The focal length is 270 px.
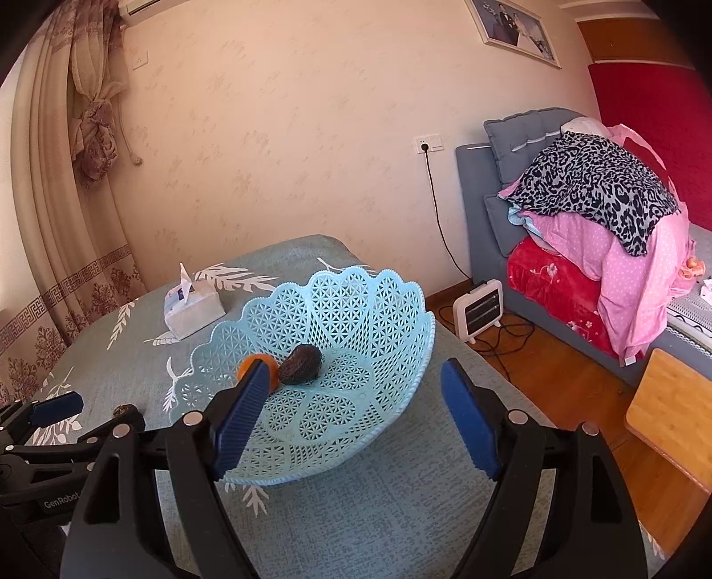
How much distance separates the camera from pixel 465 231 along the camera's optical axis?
1487 mm

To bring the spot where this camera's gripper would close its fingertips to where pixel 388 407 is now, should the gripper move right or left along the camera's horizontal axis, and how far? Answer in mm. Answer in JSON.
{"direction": "right", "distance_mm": 22}

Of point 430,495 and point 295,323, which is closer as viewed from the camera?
point 430,495

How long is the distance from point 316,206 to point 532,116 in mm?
1392

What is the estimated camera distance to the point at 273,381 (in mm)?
224

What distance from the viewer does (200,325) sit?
371 millimetres

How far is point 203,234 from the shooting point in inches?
42.32

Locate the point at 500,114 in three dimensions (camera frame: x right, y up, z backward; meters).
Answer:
(0.939, 1.126, -1.289)

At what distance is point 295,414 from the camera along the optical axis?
0.202 m

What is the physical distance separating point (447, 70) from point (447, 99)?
0.203 m

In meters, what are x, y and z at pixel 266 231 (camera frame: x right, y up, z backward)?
(-0.386, 0.270, -1.165)

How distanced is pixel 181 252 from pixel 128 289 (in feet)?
1.034

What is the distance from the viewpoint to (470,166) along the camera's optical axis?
4.158 feet

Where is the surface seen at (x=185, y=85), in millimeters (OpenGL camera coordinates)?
(-754, 927, -794)

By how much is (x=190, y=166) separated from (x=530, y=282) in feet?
5.359

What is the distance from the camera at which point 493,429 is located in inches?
2.61

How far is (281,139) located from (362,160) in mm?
387

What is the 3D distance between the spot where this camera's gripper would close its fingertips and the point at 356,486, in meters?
0.085

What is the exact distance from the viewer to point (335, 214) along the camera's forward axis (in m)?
1.236

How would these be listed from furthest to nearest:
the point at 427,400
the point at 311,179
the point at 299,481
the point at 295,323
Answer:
the point at 311,179 → the point at 295,323 → the point at 427,400 → the point at 299,481

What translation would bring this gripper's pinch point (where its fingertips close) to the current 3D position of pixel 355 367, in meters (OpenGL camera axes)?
(0.001, -0.028, -0.100)

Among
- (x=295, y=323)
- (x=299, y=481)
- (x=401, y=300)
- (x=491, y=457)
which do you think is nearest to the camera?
(x=491, y=457)

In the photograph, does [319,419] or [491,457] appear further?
[319,419]

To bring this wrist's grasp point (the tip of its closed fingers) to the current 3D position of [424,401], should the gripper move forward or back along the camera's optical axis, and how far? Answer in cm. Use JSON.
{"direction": "forward", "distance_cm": 5.2}

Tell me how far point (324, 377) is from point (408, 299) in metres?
0.097

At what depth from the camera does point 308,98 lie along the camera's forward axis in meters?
1.006

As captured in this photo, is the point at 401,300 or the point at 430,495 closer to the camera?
the point at 430,495
